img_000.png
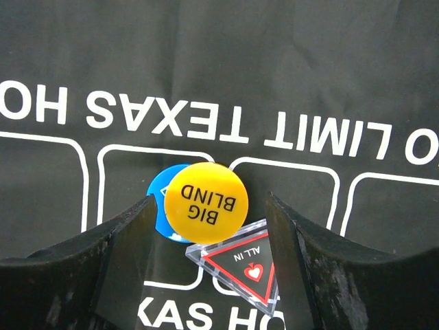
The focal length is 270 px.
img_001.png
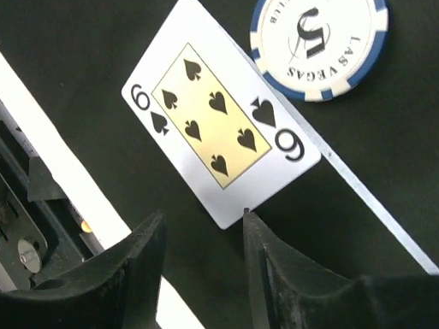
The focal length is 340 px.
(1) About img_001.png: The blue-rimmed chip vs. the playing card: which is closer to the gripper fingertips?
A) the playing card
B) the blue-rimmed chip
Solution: A
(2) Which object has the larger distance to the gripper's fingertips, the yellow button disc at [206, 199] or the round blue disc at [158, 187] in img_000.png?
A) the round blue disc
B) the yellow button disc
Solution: A
